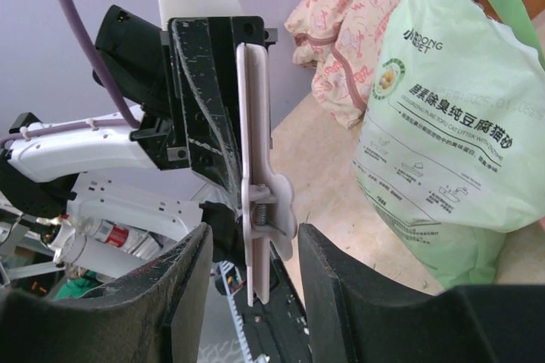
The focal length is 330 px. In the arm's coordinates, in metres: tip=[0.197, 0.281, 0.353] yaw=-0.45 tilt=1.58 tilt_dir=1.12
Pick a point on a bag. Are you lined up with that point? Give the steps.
Bag: at (471, 153)
Where the gripper would land if lowered straight down: (265, 234)
Error right in the picture ≈ 0.100 m
Error up in the picture ≈ 0.136 m
Picture right, in the arm's axes = (cos(yaw), sin(yaw)) = (cos(-0.45), sin(-0.45)) = (0.900, -0.435)
Picture up, in the arm's axes = (-sin(yaw), cos(yaw)) = (0.435, 0.900)
Move = error right × picture right + error up × picture up = 0.100 × (0.900, -0.435) + 0.136 × (0.435, 0.900) = (0.149, 0.079) m
New position = tip + move = (0.197, 0.281) + (0.149, 0.079) = (0.346, 0.360) m
Length of the move = √(0.149² + 0.079²) = 0.169 m
Lined up (within 0.02 m)? 0.169 ≥ 0.02, so no
